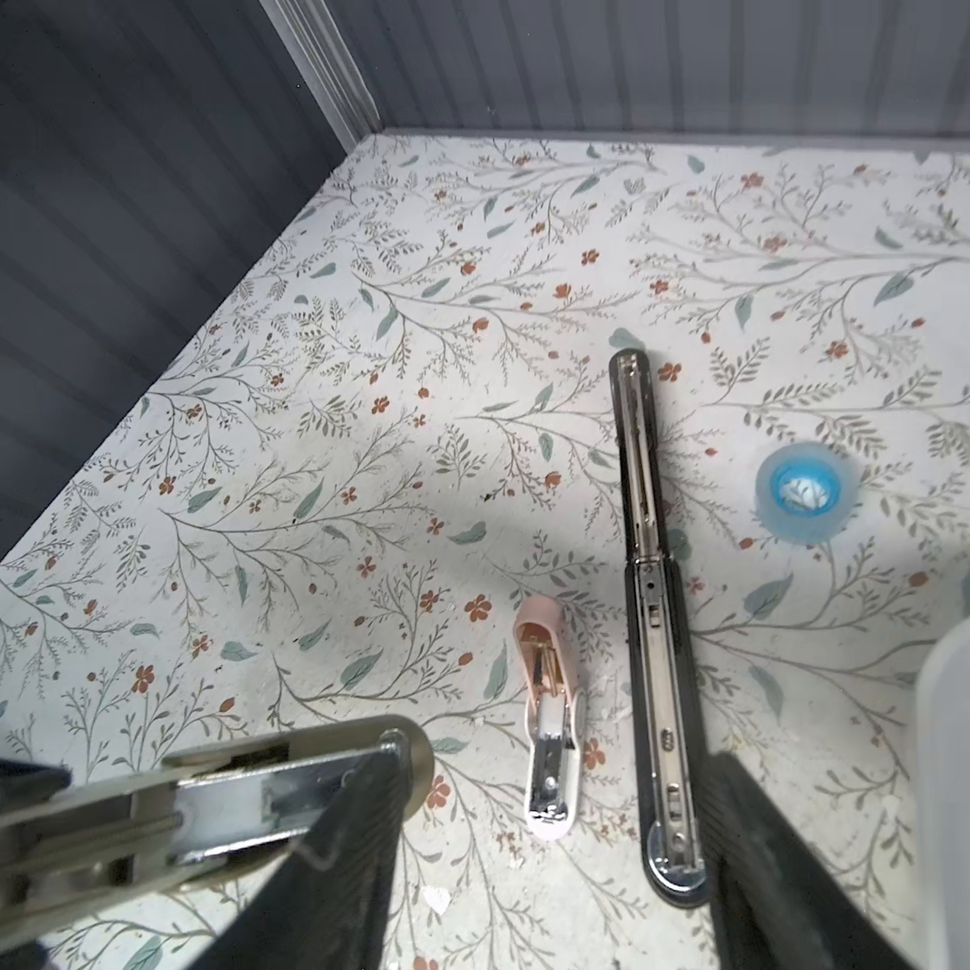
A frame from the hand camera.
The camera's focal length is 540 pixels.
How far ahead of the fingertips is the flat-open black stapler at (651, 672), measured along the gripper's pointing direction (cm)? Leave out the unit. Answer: 13.7
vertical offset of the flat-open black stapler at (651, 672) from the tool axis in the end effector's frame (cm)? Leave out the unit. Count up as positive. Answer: -11.7
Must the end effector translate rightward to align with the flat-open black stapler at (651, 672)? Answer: yes
